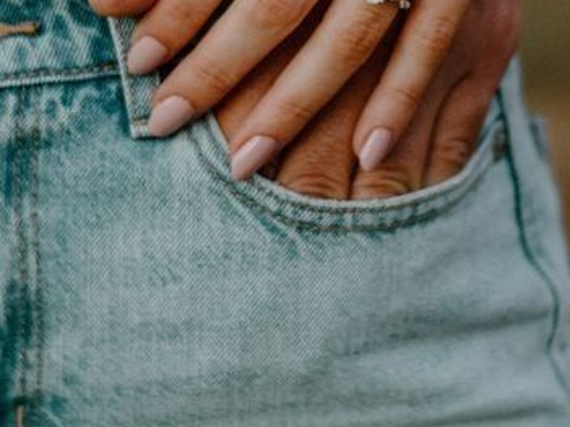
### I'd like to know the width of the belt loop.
about 10mm

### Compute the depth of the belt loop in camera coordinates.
about 623mm

